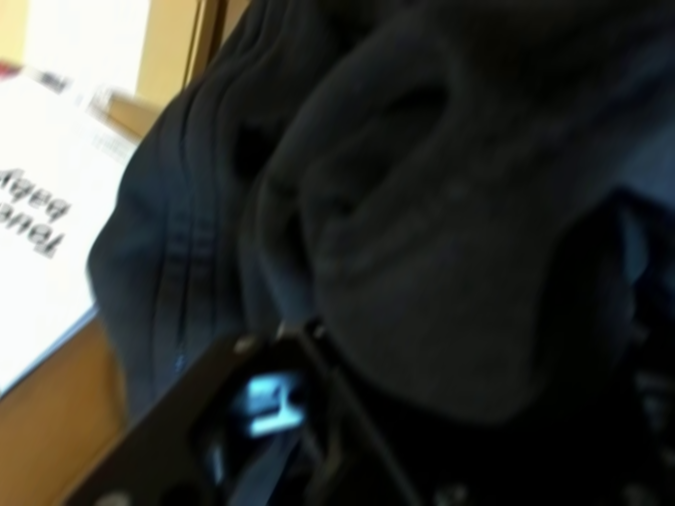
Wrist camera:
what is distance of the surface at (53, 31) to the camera 48.8 cm
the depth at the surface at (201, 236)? 23.8 cm
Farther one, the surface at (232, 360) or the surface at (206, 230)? the surface at (206, 230)
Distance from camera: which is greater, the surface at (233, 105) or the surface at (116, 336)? the surface at (116, 336)
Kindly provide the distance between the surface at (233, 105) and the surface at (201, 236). 6.1 cm
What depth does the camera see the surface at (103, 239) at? 25.5 cm
